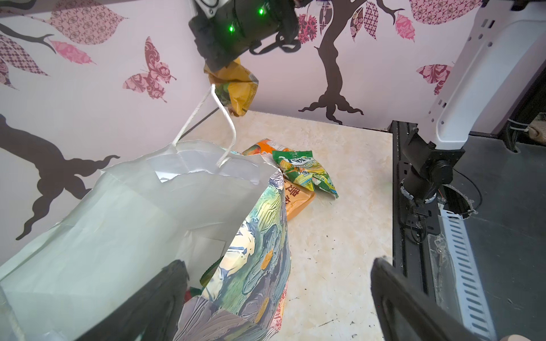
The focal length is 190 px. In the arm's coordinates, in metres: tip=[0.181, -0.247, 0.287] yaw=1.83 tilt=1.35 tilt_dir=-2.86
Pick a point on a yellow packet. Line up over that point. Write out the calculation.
Yellow packet: at (236, 85)
Where the gripper would land: below the picture
Gap right in the picture ≈ -0.072 m
Gap up in the picture ≈ 0.325 m
Picture right, in the arm's axes = (cos(yaw), sin(yaw)) = (cos(1.83), sin(1.83)) = (-0.256, 0.967)
Picture up, in the arm's axes = (-sin(yaw), cos(yaw)) = (-0.967, -0.256)
Move = gap right × picture right + gap up × picture up = -0.072 × (-0.256, 0.967) + 0.325 × (-0.967, -0.256) = (-0.296, -0.153) m
Goal = tip + move = (0.181, -0.247) + (-0.296, -0.153) = (-0.115, -0.400) m
Length of the move = √((-0.296)² + (-0.153)²) = 0.333 m
Lined up already (within 0.02 m)? 0.333 ≥ 0.02, so no
